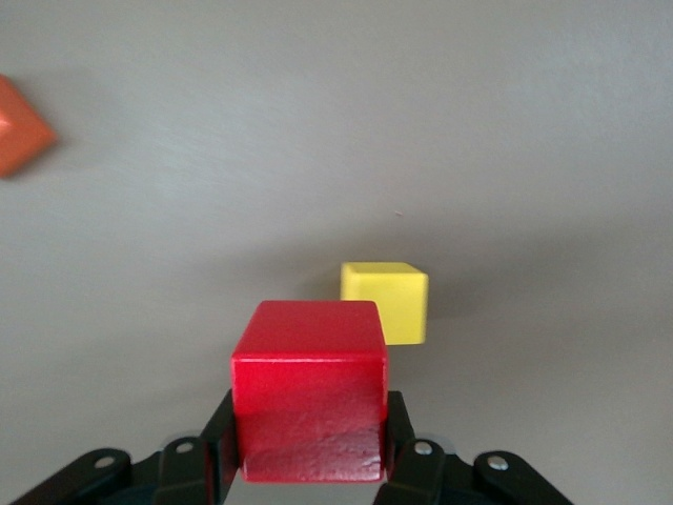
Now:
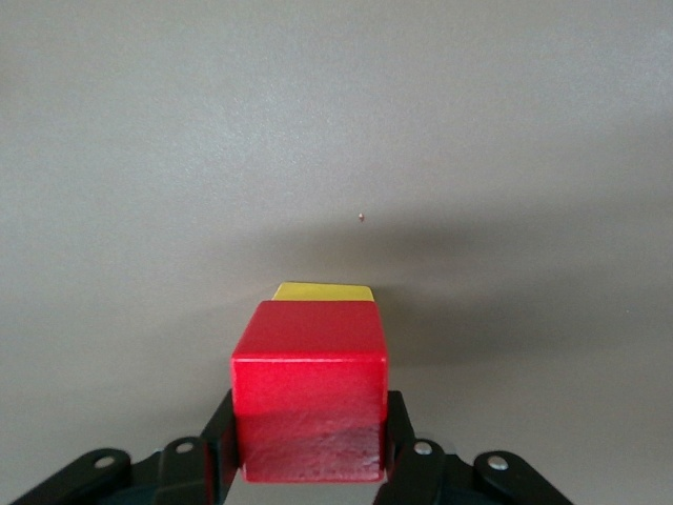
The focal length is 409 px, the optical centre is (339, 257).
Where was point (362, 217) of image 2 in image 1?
[400, 213]
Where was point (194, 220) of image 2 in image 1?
[281, 219]
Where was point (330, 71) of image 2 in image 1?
[377, 112]
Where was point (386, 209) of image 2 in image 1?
[416, 206]
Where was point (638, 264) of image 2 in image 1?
[582, 237]
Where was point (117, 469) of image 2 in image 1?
on the gripper
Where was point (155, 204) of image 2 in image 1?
[252, 208]
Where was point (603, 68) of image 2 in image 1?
[552, 109]
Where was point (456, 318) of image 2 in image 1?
[466, 281]
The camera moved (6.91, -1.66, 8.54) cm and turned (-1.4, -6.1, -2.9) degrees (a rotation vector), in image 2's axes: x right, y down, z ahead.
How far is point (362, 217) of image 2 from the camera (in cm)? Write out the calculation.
Same point in image 1: (400, 213)
Lens distortion: small
With the camera's turn undone = (400, 213) rotated by (1.4, 6.1, 2.9) degrees = (448, 206)
Shift in x = 448 − 362 = 86 px
Pixels from centre = 448 − 339 = 109 px
Depth = (focal length × move right − pixels from centre × move ahead) / shift = (409 × 6.91 − 109 × 8.54) / 86 = (2826.19 − 930.86) / 86 = 1895.33 / 86 = 22.0 cm
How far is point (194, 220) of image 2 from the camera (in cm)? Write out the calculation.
Same point in image 1: (281, 219)
Lens distortion: small
With the camera's turn undone = (281, 219) rotated by (1.4, 6.1, 2.9) degrees = (327, 208)
Shift in x = 327 − 194 = 133 px
Pixels from centre = 327 − 339 = -12 px
Depth = (focal length × move right − pixels from centre × move ahead) / shift = (409 × 6.91 − (-12) × 8.54) / 133 = (2826.19 − (-102.48)) / 133 = 2928.67 / 133 = 22.0 cm
